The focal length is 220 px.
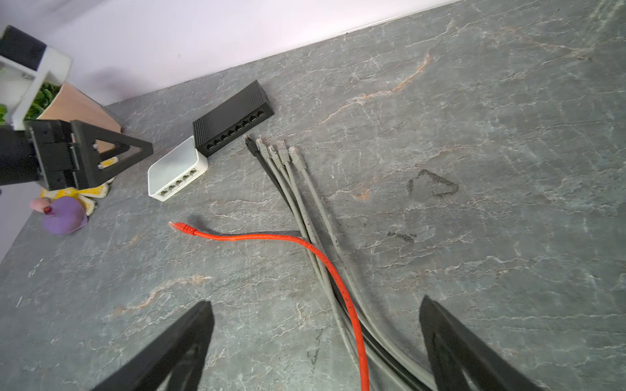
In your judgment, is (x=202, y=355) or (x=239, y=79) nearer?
(x=202, y=355)

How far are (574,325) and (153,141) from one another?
0.651m

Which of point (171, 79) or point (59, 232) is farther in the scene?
point (171, 79)

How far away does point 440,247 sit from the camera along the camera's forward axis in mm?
213

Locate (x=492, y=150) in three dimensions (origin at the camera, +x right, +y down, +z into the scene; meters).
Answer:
(0.187, -0.037, 0.234)

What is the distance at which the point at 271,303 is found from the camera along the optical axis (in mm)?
245

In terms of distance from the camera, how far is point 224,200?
1.090ft

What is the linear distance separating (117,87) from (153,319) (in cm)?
62.3

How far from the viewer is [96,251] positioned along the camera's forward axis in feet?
1.266

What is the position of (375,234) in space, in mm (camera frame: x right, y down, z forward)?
(64, 48, 239)

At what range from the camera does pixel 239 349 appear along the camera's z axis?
0.778ft

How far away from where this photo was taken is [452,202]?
8.91 inches

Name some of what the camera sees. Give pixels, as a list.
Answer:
- red cable (271, 236)

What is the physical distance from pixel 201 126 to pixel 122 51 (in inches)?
13.64

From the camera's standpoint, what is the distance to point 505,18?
0.975ft

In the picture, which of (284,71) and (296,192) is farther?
(284,71)

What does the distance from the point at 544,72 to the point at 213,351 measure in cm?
47.5

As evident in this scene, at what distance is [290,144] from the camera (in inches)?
13.12
